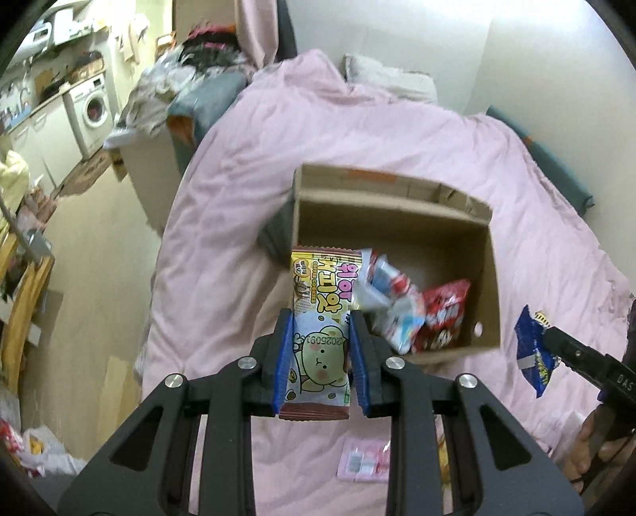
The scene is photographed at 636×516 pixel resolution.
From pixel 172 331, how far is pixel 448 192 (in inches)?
20.88

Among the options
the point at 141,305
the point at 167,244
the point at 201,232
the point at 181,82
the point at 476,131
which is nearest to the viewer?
the point at 167,244

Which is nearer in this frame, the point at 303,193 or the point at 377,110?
the point at 303,193

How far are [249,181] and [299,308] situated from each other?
40.3cm

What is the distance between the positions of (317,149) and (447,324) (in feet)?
1.62

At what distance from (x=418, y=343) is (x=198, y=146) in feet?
1.66

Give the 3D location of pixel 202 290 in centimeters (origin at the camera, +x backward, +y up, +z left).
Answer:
(-33.7, -5.3, 17.6)

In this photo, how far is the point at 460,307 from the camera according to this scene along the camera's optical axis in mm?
306

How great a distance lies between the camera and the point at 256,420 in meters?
0.24

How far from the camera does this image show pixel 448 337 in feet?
0.98

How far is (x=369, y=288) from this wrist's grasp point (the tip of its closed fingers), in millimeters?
129

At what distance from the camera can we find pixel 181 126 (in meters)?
0.36

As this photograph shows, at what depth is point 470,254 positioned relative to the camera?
334 millimetres

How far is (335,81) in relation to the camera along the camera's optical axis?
815 millimetres

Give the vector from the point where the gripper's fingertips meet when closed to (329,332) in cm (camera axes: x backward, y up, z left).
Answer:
(1.6, -0.2, -0.5)

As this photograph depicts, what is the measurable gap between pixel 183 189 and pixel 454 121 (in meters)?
1.14

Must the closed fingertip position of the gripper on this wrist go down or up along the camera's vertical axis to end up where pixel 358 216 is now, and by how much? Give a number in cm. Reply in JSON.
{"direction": "up", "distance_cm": 8.4}

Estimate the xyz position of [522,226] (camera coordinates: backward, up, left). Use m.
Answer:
(-0.529, 0.085, -0.589)

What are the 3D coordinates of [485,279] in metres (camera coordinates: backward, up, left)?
(-0.293, -0.034, -0.239)

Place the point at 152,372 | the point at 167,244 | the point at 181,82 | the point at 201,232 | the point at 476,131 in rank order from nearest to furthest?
the point at 152,372 < the point at 167,244 < the point at 201,232 < the point at 181,82 < the point at 476,131

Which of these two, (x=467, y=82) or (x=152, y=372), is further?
(x=467, y=82)

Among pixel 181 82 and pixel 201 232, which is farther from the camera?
pixel 181 82

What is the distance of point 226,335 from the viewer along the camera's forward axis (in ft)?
0.99

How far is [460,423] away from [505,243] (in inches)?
23.14

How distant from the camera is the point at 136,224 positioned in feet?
3.32

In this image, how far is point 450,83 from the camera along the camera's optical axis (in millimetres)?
1237

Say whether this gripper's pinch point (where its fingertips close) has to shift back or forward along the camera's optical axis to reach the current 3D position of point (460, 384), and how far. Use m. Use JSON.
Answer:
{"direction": "back", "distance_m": 0.070}
